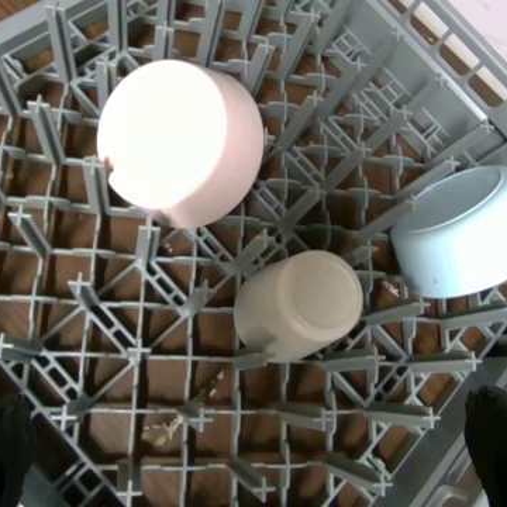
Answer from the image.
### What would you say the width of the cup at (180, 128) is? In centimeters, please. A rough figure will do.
11 centimetres

